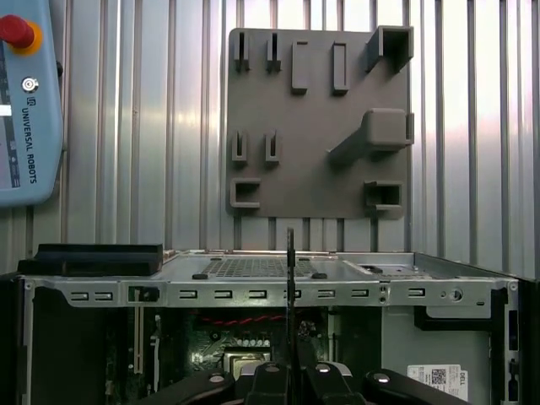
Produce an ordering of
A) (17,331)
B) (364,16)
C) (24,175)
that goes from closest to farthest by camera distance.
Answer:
(17,331) < (24,175) < (364,16)

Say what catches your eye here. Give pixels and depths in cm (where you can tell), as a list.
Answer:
- ram (289, 279)
- pale blue pendant (24, 101): 34.2 cm

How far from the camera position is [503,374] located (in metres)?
0.222

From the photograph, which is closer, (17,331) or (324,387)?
(324,387)

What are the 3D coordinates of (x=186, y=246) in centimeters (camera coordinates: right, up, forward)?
(-9.3, -4.5, 37.9)

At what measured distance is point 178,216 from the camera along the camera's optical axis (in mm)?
379

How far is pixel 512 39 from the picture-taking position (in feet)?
1.311

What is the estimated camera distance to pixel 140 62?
383 mm

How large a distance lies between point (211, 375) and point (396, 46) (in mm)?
393

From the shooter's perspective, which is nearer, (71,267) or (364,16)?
(71,267)

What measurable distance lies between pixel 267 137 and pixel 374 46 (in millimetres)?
152

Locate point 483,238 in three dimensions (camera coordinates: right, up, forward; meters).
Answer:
(0.254, -0.037, 0.391)

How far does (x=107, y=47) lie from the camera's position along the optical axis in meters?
0.382

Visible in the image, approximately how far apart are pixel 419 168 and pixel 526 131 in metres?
0.141

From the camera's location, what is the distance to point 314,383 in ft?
0.336

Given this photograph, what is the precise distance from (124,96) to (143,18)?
9.5 cm

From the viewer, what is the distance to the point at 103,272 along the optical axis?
0.229m

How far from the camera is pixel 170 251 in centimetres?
33.9
